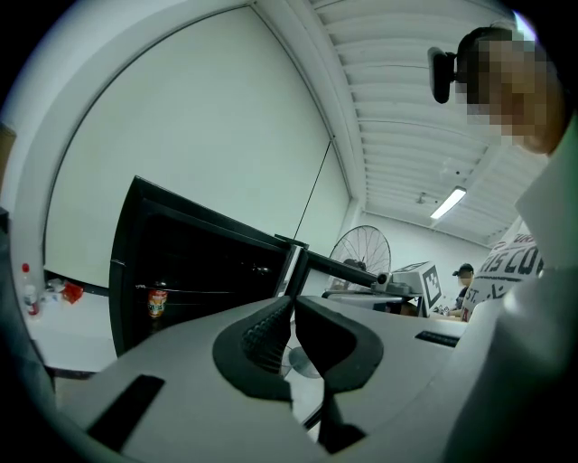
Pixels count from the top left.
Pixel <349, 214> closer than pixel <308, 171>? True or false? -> false
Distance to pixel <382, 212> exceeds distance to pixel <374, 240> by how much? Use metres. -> 1.97 m
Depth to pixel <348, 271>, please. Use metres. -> 0.35 m
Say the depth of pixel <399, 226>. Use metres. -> 2.79 m
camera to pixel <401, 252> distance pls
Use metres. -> 2.62 m
